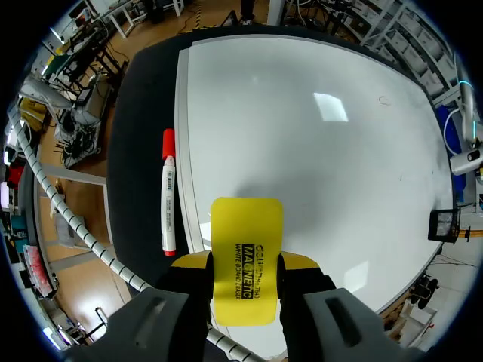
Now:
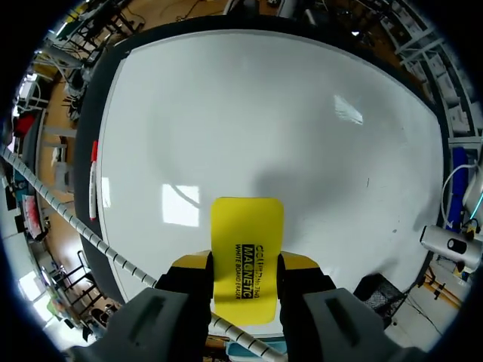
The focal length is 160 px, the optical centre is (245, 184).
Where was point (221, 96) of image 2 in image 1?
[327, 85]
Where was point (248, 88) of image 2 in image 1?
[339, 81]
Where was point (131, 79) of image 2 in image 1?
[214, 64]
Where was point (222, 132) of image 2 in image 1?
[342, 110]
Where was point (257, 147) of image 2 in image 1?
[364, 121]
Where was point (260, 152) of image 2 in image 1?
[367, 125]
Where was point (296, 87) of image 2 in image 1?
[360, 81]
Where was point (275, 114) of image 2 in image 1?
[361, 99]
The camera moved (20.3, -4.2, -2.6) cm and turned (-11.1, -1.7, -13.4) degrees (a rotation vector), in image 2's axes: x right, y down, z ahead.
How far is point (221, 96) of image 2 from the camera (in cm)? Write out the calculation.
Same point in image 1: (327, 85)
Lens distortion: too large to triangulate
Depth ≈ 18.2 cm
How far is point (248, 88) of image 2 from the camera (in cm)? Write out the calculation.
Same point in image 1: (339, 81)
Lens distortion: too large to triangulate
Depth ≈ 18.1 cm
